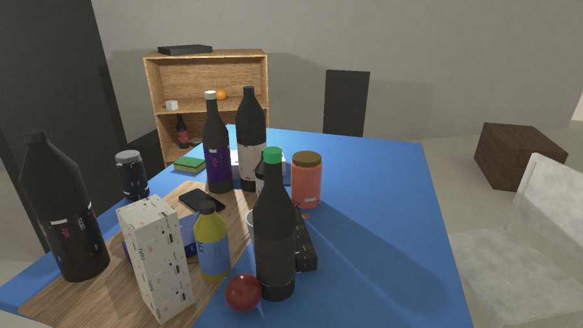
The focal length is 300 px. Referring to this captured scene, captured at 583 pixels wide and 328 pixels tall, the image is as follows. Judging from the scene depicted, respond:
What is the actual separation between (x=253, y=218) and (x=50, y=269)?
487 mm

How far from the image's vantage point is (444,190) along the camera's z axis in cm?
262.3

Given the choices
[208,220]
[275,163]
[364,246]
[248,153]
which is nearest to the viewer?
[275,163]

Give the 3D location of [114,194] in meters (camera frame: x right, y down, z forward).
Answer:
(-1.256, 0.215, 2.159)

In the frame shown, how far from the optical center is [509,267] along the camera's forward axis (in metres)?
1.22

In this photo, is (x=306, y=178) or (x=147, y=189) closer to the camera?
(x=306, y=178)

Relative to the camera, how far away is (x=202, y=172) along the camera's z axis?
3.441 ft

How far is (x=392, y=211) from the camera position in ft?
2.78

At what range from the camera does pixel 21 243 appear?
199.6 centimetres

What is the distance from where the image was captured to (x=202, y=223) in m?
0.58

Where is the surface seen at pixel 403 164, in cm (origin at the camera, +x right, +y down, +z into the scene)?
(40.8, 0.1, 111.1)

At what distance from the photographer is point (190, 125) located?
2.03 m

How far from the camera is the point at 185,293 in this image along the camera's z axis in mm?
553

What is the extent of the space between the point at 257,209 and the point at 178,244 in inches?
5.66

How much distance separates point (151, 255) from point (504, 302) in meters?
1.19

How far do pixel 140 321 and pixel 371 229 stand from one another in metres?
0.54

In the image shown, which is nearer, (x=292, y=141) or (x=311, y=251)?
(x=311, y=251)

